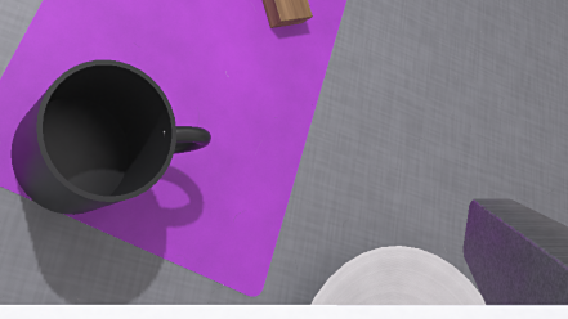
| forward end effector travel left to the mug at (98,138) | 31.0 cm |
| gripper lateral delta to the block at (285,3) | right 6.7 cm |
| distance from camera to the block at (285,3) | 52.5 cm |
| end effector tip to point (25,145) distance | 28.6 cm |
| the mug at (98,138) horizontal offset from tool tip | left 7.0 cm |
